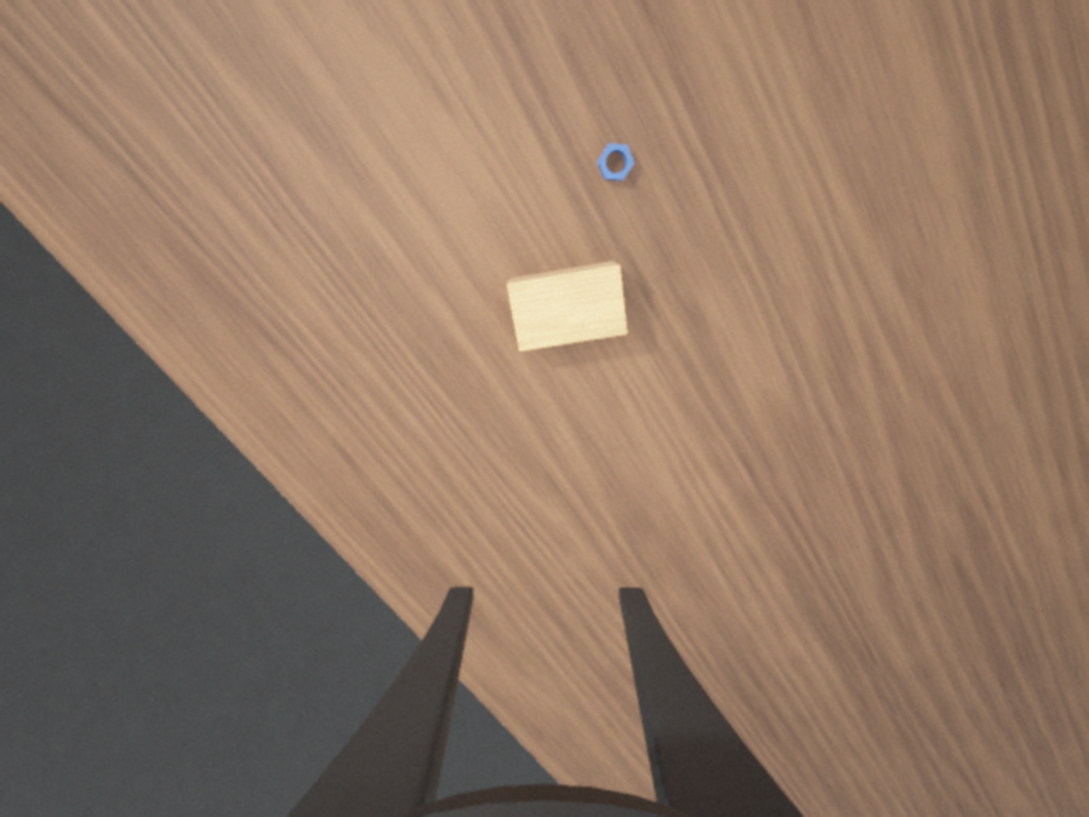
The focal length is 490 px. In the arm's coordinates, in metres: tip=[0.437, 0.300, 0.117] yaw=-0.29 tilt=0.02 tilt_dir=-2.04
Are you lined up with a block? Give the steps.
Block: pixel (567, 305)
Spot straight below the gripper: (547, 427)
Error right in the image ≈ 0.009 m
Error up in the image ≈ 0.065 m
Image right, in the arm's axes = (cos(yaw), sin(yaw)) = (cos(-0.29), sin(-0.29)) = (0.958, -0.286)
Image up, in the arm's axes = (-sin(yaw), cos(yaw)) = (0.286, 0.958)
Move = error right · image right + error up · image up = 0.009 · (0.958, -0.286) + 0.065 · (0.286, 0.958) = (0.027, 0.060) m
Goal = tip + move = (0.437, 0.300) + (0.027, 0.060) = (0.464, 0.360) m
Distance to move = √(0.027² + 0.060²) = 0.066 m
Lined up (within 0.02 m)? 0.066 ≥ 0.02, so no
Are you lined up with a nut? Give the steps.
Nut: pixel (627, 162)
Spot straight below the gripper: (547, 427)
Error right in the image ≈ 0.033 m
Error up in the image ≈ 0.121 m
Image right, in the arm's axes = (cos(yaw), sin(yaw)) = (cos(-0.29), sin(-0.29)) = (0.958, -0.286)
Image up, in the arm's axes = (-sin(yaw), cos(yaw)) = (0.286, 0.958)
Move = error right · image right + error up · image up = 0.033 · (0.958, -0.286) + 0.121 · (0.286, 0.958) = (0.066, 0.106) m
Goal = tip + move = (0.437, 0.300) + (0.066, 0.106) = (0.503, 0.406) m
Distance to move = √(0.066² + 0.106²) = 0.125 m
Lined up (within 0.02 m)? 0.125 ≥ 0.02, so no
